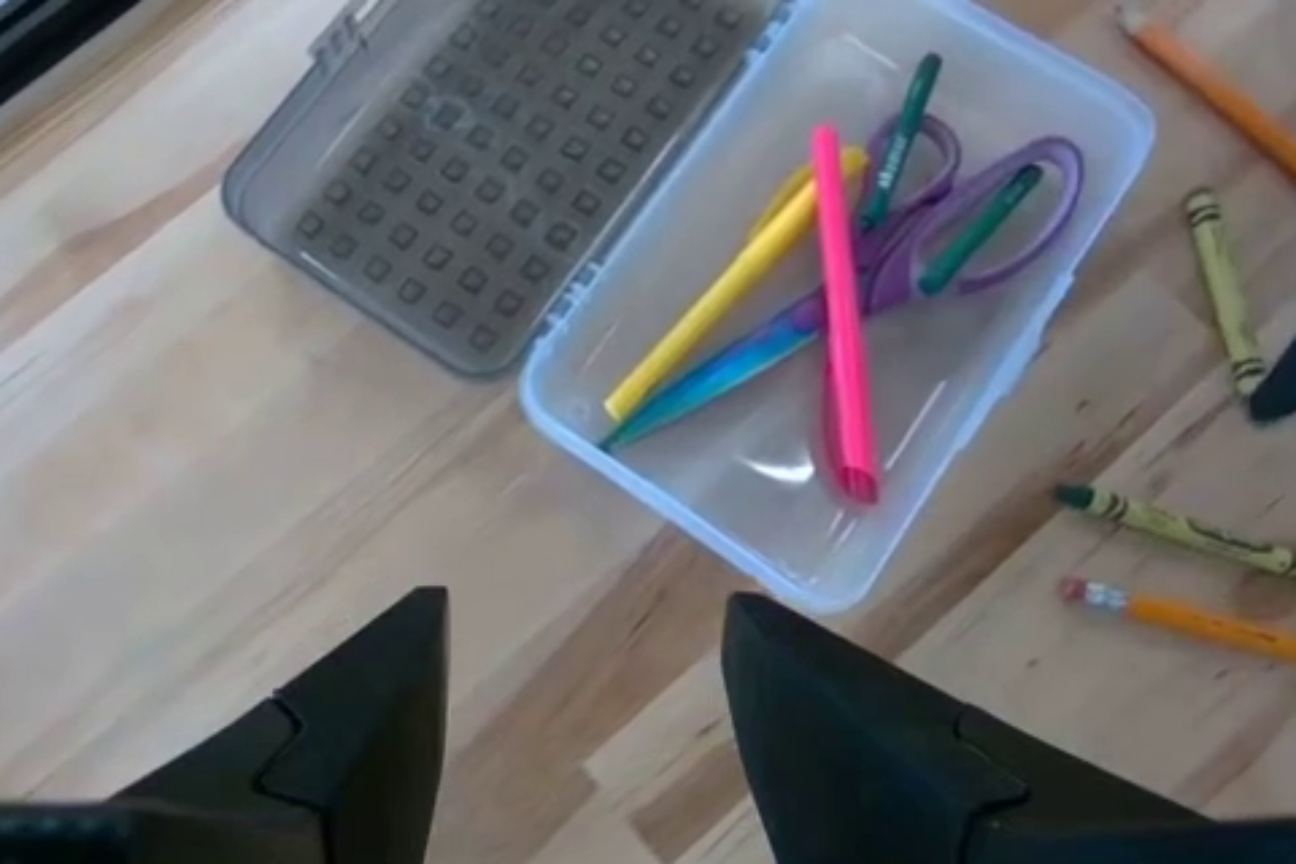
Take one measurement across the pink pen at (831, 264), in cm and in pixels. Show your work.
Real size ≈ 14.2 cm
Opposite edges: (817, 128), (857, 501)
Apparent size = sqrt((857 - 817)^2 + (501 - 128)^2) = 375 px
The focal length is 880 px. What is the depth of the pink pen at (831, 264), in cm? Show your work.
Distance = focal length * real size / apparent size = 880 * 14.2 / 375 = 33.3 cm
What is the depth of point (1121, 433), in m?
0.313
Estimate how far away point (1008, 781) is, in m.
0.062
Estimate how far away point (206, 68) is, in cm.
36.9
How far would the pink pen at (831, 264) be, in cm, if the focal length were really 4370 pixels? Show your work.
Distance = focal length * real size / apparent size = 4370 * 14.2 / 375 = 165.5 cm
